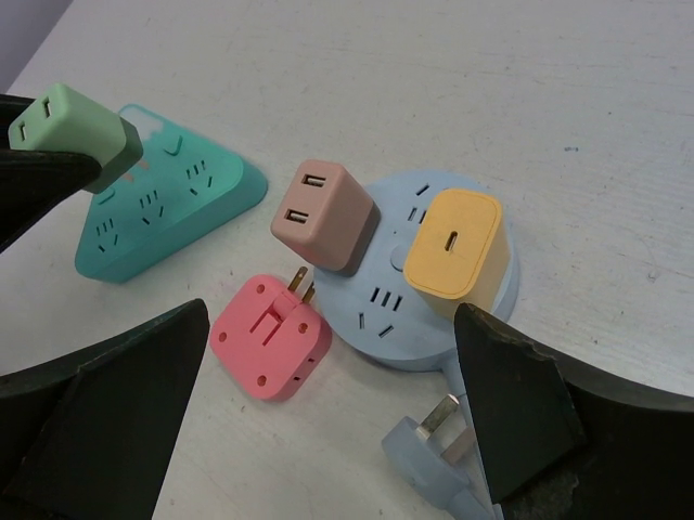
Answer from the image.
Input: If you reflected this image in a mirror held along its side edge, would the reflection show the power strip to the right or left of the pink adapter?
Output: right
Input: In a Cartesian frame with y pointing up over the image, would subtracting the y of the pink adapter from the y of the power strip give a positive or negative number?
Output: positive
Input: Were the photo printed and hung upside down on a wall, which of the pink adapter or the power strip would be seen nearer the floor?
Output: the power strip
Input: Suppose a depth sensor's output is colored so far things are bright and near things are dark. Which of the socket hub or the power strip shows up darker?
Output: the socket hub
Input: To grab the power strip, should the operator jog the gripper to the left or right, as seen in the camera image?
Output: left
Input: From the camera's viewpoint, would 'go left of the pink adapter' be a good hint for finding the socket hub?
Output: no
